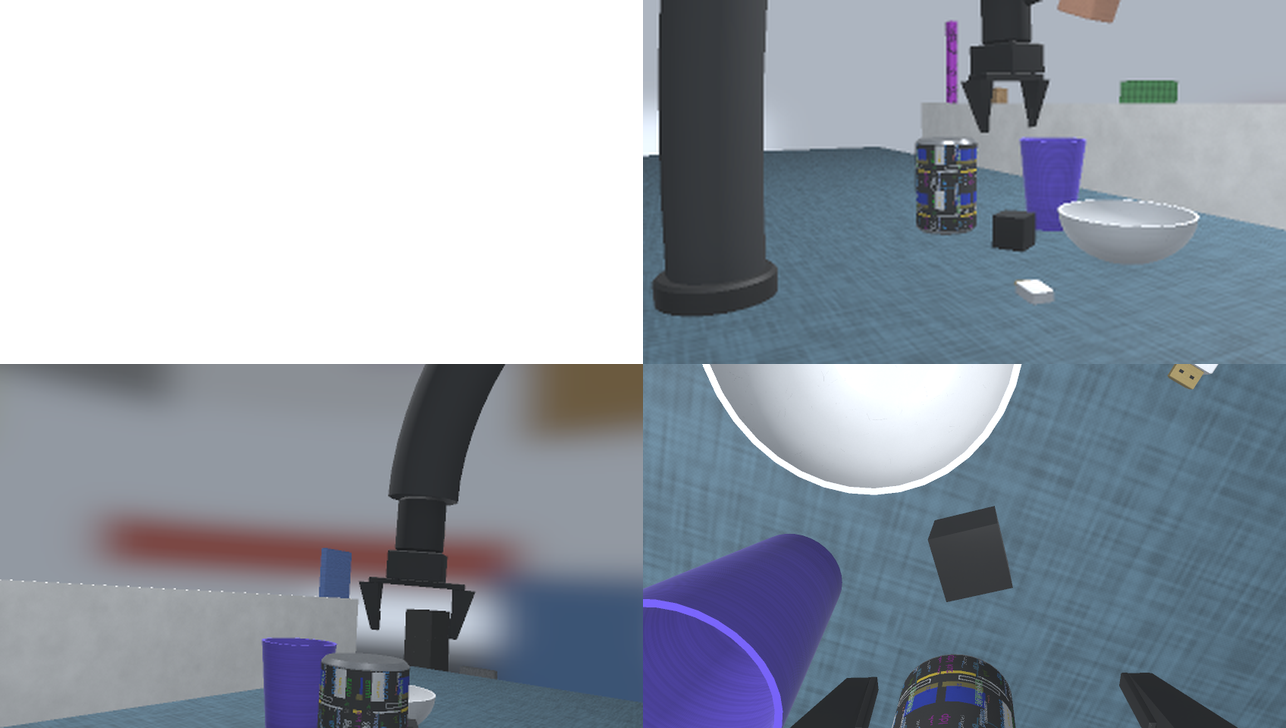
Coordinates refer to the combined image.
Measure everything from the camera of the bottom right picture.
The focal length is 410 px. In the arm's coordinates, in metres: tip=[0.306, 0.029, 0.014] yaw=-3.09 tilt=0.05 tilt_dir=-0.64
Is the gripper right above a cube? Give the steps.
Cube: at (969, 554)
Spot straight below the gripper: (990, 566)
Gap right in the picture: about -0.010 m
Gap up in the picture: about 0.006 m
Picture right, in the arm's axes = (cos(yaw), sin(yaw)) = (cos(-3.09), sin(-3.09)) = (-0.999, -0.052)
Picture up, in the arm's axes = (-sin(yaw), cos(yaw)) = (0.052, -0.999)
Move = gap right * picture right + gap up * picture up = -0.010 * (-0.999, -0.052) + 0.006 * (0.052, -0.999) = (0.010, -0.005) m
Goal = tip + move = (0.306, 0.029) + (0.010, -0.005) = (0.316, 0.024) m
Length of the move = sqrt(0.010^2 + (-0.005)^2) = 0.011 m
Lined up (within 0.02 m)? 0.011 < 0.02, so yes
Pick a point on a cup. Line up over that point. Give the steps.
Cup: at (757, 613)
Spot straight below the gripper: (990, 566)
Gap right in the picture: about -0.089 m
Gap up in the picture: about 0.004 m
Picture right, in the arm's axes = (cos(yaw), sin(yaw)) = (cos(-3.09), sin(-3.09)) = (-0.999, -0.052)
Picture up, in the arm's axes = (-sin(yaw), cos(yaw)) = (0.052, -0.999)
Move = gap right * picture right + gap up * picture up = -0.089 * (-0.999, -0.052) + 0.004 * (0.052, -0.999) = (0.089, 0.001) m
Goal = tip + move = (0.306, 0.029) + (0.089, 0.001) = (0.395, 0.030) m
Length of the move = sqrt(0.089^2 + 0.001^2) = 0.089 m
Lined up before the move (within 0.02 m)? 0.089 >= 0.02, so no
